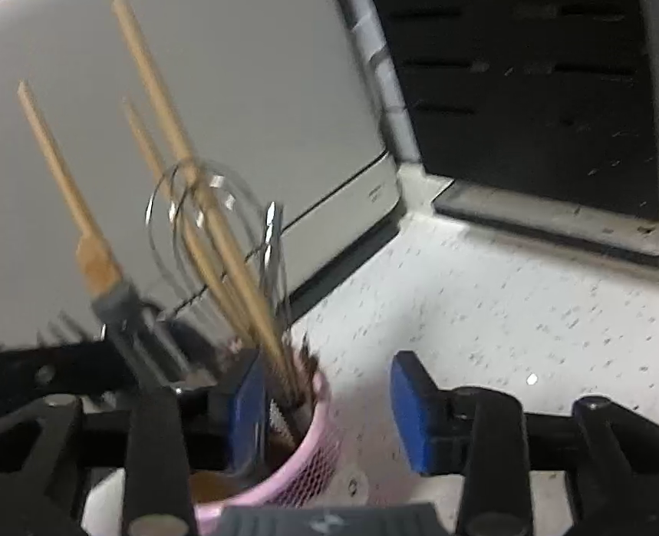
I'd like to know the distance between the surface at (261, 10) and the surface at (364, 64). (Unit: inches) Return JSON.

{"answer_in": 3.8}

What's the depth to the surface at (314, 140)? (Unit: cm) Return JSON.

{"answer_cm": 39.1}

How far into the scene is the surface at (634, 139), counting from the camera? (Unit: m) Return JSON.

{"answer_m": 0.235}

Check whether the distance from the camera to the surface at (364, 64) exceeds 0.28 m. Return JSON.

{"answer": true}

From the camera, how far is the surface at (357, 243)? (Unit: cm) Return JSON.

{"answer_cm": 45.1}

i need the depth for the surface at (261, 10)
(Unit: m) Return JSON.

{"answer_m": 0.332}

